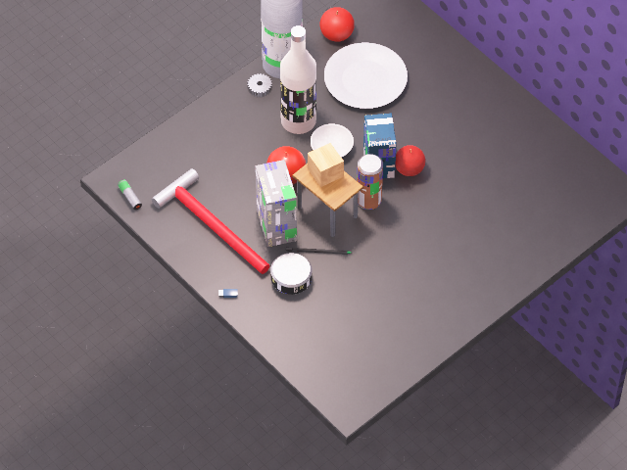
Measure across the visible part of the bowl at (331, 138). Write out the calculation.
Real size ≈ 8.6 cm
Edge pixels: (313, 133), (351, 144)
Apparent size = √((351 − 313)² + (144 − 133)²) = 40 px
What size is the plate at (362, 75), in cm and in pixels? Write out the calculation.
Real size ≈ 17.9 cm
Edge pixels: (324, 75), (407, 75)
Apparent size = 407 − 324 = 83 px
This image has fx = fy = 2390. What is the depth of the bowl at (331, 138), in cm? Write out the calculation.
Distance = focal length × real size ÷ apparent size = 2390 × 8.6 ÷ 40 = 513.9 cm
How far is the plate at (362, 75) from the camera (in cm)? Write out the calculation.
Distance = focal length × real size ÷ apparent size = 2390 × 17.9 ÷ 83 = 515.4 cm
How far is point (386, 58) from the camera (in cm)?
523.2
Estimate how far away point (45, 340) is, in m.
5.87
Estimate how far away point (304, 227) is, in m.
4.99
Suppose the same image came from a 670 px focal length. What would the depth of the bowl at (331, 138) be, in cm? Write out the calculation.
Distance = focal length × real size ÷ apparent size = 670 × 8.6 ÷ 40 = 144.1 cm
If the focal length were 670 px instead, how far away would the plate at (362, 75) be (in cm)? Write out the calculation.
Distance = focal length × real size ÷ apparent size = 670 × 17.9 ÷ 83 = 144.5 cm
